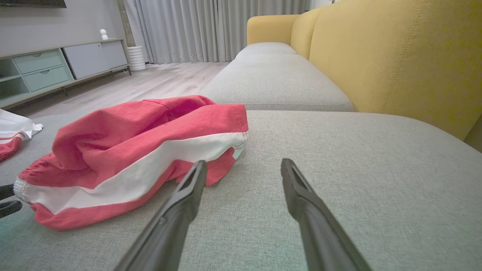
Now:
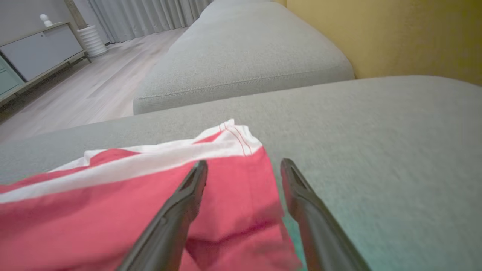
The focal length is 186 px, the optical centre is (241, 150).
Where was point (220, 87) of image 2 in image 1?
[259, 105]
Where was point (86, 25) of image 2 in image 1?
[135, 44]
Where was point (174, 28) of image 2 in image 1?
[207, 60]
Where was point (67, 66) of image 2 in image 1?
[109, 74]
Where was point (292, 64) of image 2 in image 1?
[311, 98]
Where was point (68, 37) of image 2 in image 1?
[118, 51]
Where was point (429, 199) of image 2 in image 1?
[377, 155]
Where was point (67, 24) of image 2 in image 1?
[121, 40]
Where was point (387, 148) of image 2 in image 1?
[361, 137]
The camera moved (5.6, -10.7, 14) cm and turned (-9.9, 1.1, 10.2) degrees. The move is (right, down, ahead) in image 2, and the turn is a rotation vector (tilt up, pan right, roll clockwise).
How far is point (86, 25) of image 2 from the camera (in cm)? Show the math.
Same point in image 1: (135, 44)
Lens distortion: too large to triangulate
Estimated depth: about 246.2 cm
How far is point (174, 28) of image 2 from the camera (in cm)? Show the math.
Same point in image 1: (207, 60)
Lens distortion: small
Without the rotation = (207, 60) rotated by (9.9, -1.1, -10.2) degrees = (179, 25)
Parallax in x = 179 - 174 = 5 px, too small to triangulate
Estimated depth: about 301.3 cm
